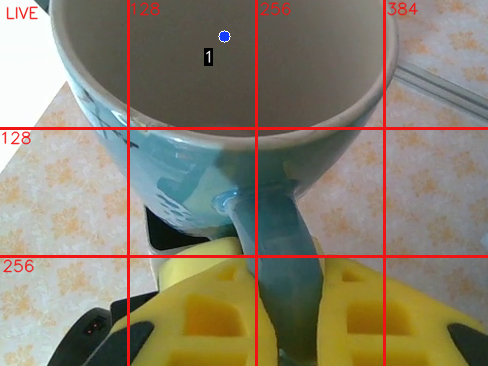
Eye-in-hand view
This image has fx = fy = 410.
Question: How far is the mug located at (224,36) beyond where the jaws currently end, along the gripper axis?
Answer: The remaining forward travel before the fingers are even with the mug located at (224,36) is 3.1 inches.

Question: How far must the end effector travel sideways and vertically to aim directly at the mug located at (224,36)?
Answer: The end effector points straight at the mug located at (224,36) after shifting 1.1 inches left and 1.5 inches up.

